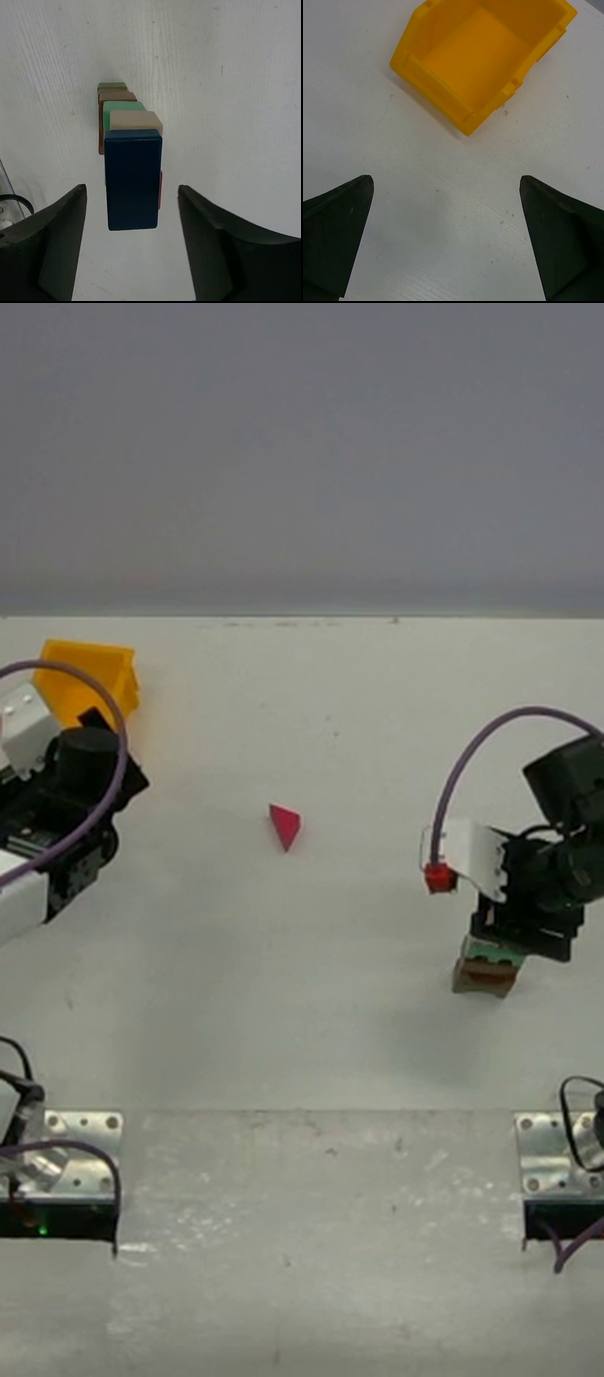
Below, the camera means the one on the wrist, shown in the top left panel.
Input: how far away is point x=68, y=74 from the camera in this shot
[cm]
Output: About 25.7 centimetres
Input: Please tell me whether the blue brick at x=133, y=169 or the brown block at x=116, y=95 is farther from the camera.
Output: The brown block
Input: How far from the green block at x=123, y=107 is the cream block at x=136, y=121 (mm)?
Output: About 32 millimetres
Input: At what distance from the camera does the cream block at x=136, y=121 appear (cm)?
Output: About 14.5 centimetres
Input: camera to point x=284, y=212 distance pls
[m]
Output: About 0.394 metres
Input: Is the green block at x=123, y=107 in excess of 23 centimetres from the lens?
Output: No
